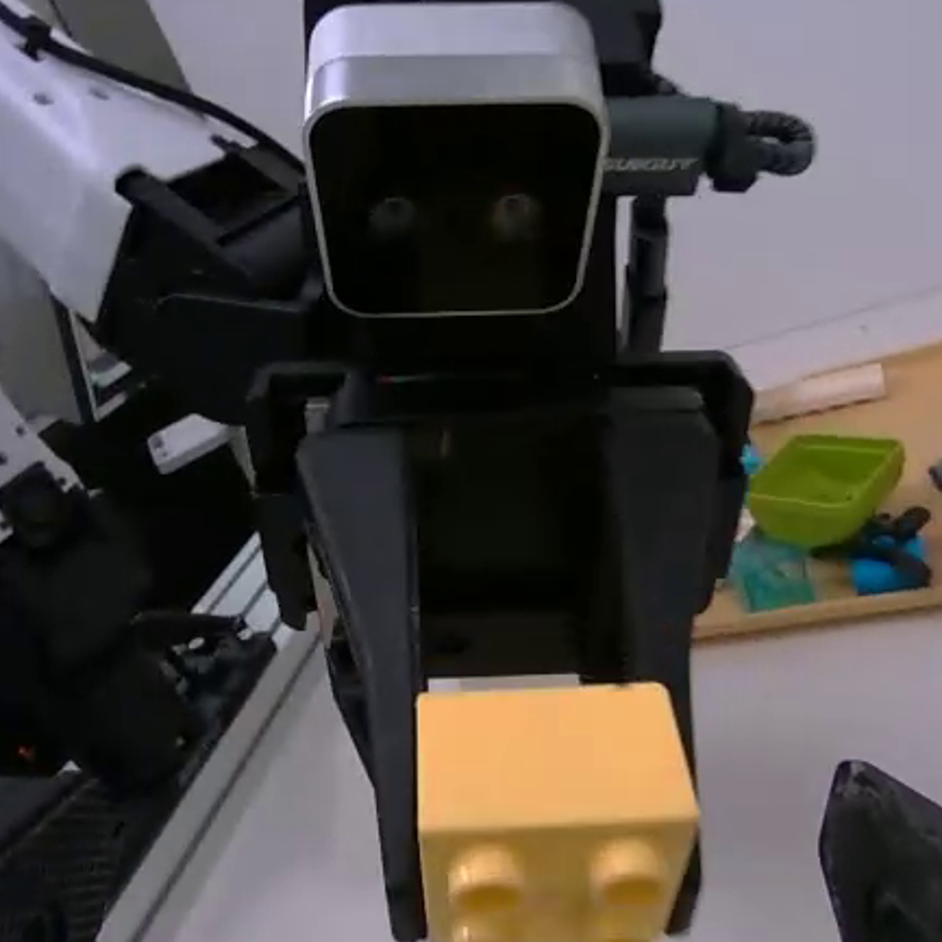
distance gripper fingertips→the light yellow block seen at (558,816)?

1.0 cm.

